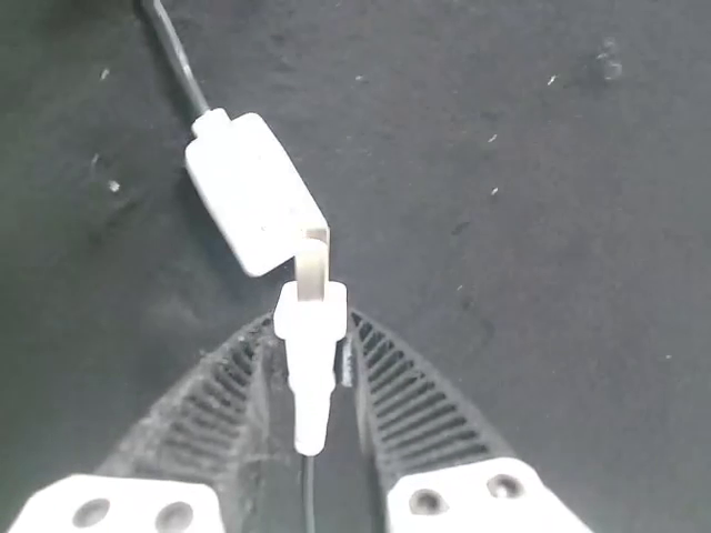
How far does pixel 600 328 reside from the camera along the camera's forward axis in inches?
9.09

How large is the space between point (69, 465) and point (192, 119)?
0.12 m

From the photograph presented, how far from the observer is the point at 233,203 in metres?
0.17

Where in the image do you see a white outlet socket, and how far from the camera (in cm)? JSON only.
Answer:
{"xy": [244, 207], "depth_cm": 16.5}

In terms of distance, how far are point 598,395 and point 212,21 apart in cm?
22.3

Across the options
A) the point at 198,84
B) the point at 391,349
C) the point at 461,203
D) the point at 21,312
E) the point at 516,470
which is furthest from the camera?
the point at 461,203

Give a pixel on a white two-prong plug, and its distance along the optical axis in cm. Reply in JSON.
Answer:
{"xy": [309, 340], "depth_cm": 11.9}

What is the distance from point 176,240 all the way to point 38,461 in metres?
0.08

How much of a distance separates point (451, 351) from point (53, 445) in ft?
0.47

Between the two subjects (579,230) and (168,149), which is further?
(579,230)

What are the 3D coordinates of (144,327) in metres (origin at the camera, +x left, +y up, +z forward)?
(0.069, -0.023, 0.170)

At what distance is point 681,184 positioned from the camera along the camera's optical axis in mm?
256

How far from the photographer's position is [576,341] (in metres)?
0.23

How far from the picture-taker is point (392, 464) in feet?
0.27

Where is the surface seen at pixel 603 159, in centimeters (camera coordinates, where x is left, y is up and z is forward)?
(-12.1, 4.7, 24.1)

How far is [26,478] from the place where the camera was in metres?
0.15

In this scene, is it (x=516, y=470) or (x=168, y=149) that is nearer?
(x=516, y=470)

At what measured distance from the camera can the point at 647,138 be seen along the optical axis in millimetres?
251

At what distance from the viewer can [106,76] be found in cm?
17.3
